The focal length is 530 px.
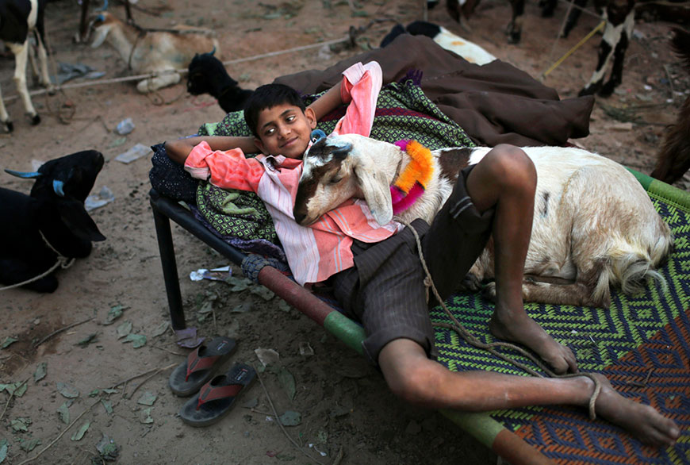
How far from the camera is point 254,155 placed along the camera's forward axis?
112 inches

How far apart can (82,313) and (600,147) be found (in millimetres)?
4557

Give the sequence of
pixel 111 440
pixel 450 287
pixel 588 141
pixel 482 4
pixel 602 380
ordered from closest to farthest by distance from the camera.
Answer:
pixel 602 380, pixel 450 287, pixel 111 440, pixel 588 141, pixel 482 4

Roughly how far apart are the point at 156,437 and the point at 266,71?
485 cm

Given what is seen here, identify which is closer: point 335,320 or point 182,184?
point 335,320

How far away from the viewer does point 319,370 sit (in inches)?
116

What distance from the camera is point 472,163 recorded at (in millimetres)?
2434

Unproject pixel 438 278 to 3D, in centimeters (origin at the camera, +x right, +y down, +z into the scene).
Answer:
(38, 19, 214)

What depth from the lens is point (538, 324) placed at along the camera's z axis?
2025 millimetres

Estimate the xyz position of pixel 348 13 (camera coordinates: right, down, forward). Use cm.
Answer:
(5, -324, 783)

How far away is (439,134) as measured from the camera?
2.90m

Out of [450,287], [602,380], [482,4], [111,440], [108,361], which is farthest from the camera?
[482,4]

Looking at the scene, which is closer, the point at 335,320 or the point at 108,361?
the point at 335,320

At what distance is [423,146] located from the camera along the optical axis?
2578mm

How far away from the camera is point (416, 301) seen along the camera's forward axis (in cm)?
202

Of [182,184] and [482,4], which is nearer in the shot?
[182,184]

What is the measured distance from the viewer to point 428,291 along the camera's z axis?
86.0 inches

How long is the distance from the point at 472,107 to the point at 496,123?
0.18 meters

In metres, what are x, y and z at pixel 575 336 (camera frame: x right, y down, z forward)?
(0.93, 0.42, 2.14)

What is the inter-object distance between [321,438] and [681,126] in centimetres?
296

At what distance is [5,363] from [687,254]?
3.62 metres

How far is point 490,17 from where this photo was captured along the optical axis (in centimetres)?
767

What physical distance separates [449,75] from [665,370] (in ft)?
7.31
